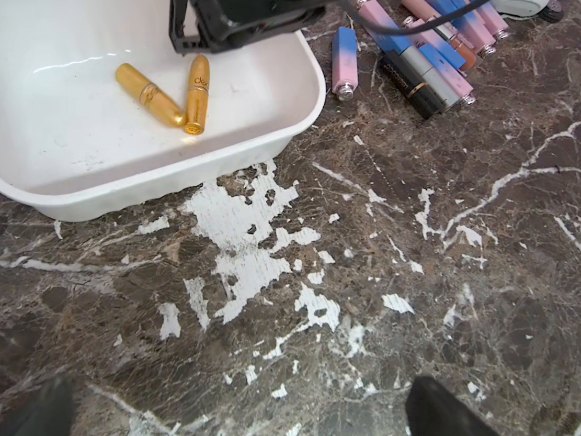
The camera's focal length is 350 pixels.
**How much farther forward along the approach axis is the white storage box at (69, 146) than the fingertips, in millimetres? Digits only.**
203

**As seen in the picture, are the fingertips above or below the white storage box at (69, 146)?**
below

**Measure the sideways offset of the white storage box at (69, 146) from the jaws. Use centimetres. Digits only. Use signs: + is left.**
13.7

